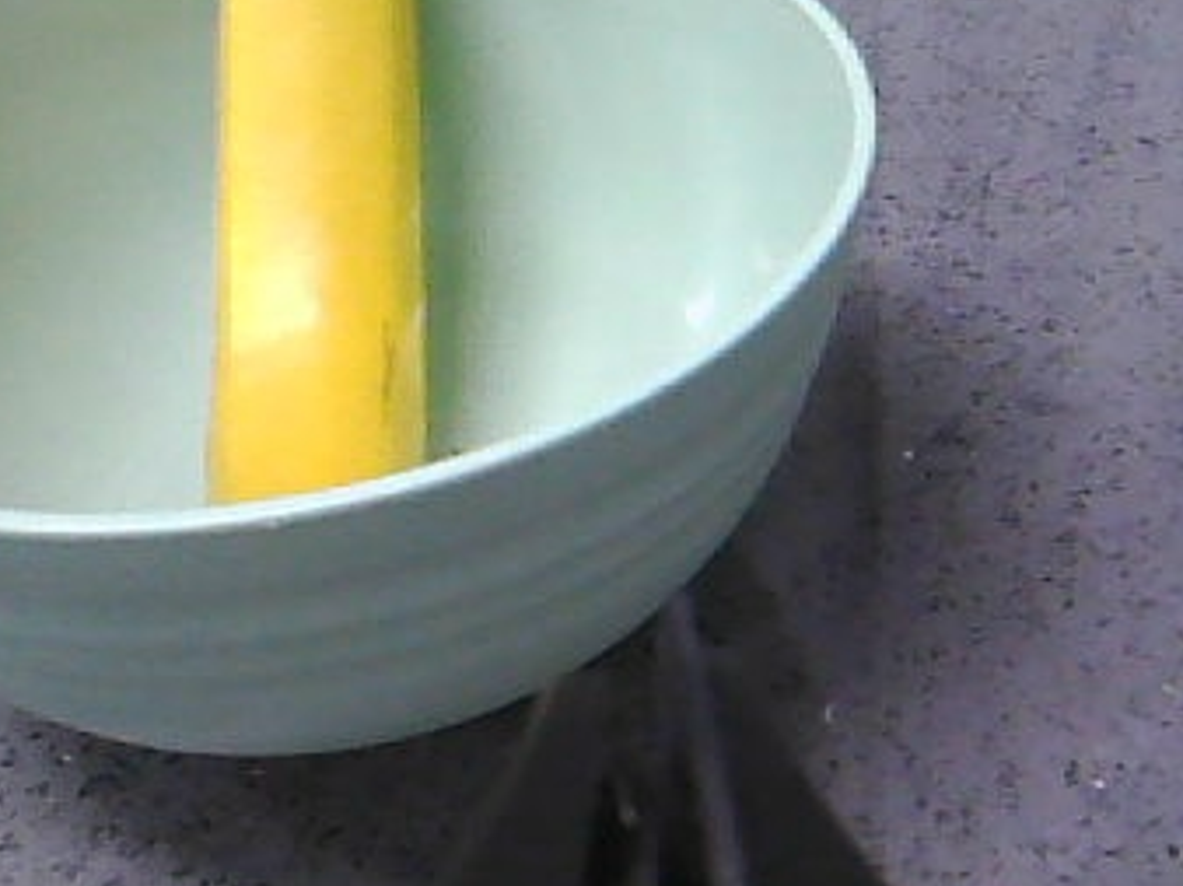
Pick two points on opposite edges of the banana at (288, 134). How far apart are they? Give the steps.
Actual size ≈ 3.8 cm
Edge pixels: (218, 134), (418, 134)
Apparent size = 418 - 218 = 200 px
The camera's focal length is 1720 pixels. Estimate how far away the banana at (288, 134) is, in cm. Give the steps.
Distance = focal length × actual size / apparent size = 1720 × 3.8 / 200 = 32.7 cm
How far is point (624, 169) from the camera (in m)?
0.369
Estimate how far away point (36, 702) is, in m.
0.258
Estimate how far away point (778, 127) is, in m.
0.324
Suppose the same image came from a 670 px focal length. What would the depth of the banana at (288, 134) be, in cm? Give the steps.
Distance = focal length × actual size / apparent size = 670 × 3.8 / 200 = 12.7 cm
